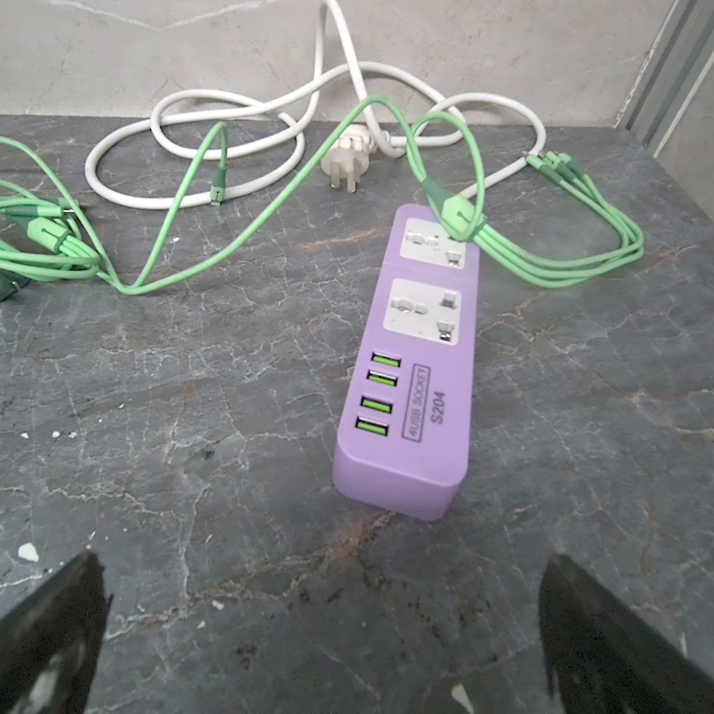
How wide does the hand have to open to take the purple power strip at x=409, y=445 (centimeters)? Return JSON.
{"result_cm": 4.8}

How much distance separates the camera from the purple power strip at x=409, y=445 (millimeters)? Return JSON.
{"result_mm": 163}

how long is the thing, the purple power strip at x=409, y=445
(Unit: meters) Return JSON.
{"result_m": 0.132}

